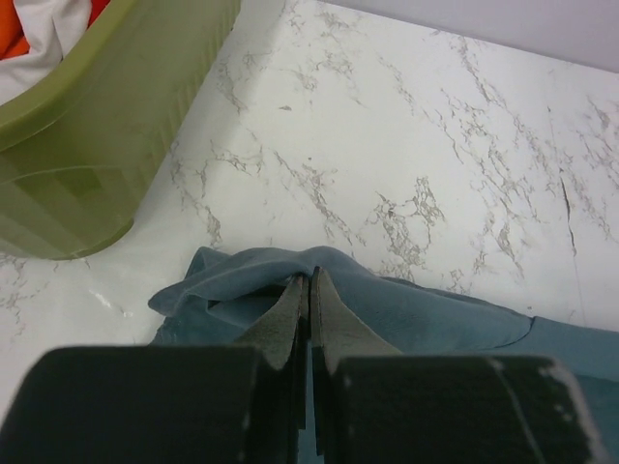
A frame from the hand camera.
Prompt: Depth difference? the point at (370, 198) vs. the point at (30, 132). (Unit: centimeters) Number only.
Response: 20

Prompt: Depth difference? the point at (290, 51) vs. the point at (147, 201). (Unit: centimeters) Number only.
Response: 9

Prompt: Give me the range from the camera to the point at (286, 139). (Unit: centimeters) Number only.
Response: 36

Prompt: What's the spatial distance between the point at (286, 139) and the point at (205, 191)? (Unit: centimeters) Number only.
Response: 9

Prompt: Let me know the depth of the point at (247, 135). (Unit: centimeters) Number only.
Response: 35

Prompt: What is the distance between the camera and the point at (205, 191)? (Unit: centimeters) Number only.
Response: 32

